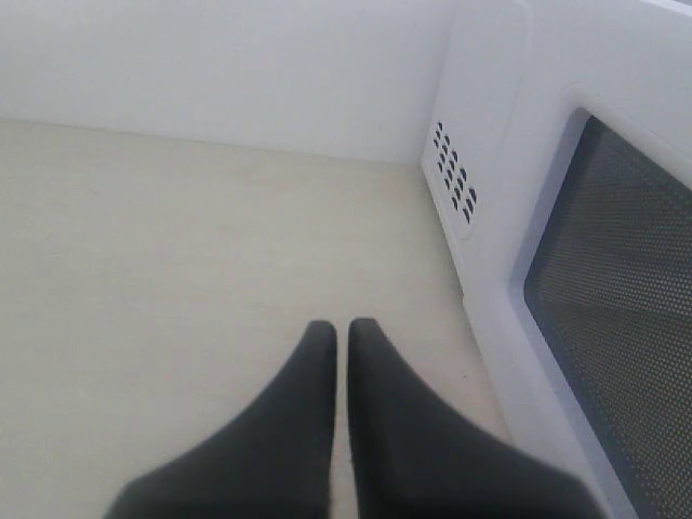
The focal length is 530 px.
**Question:** Tell me the distance between the point at x=236, y=23 and the point at x=403, y=85. (Unit: cm) Just the number.
**Answer:** 18.8

**Question:** Is the point at x=521, y=100 further away from the camera than the point at x=263, y=137? (yes/no)
**Answer:** no

**Question:** What's the depth of the point at x=403, y=85 in this frame in cm? Just the number.
**Answer:** 58.7

**Question:** what is distance of the point at x=221, y=355 to the camera
(Unit: cm) Just the number.
**Answer:** 35.7

**Question:** Please identify which of the point at x=236, y=23 and the point at x=506, y=90 is nearest the camera.
**Answer:** point at x=506, y=90

**Question:** Length of the straight line joining the point at x=221, y=355 and the point at x=367, y=406 in cm? Just the number.
**Answer:** 29.2

**Question:** The point at x=367, y=406 is less than 20 centimetres from camera, true? (yes/no)
**Answer:** yes

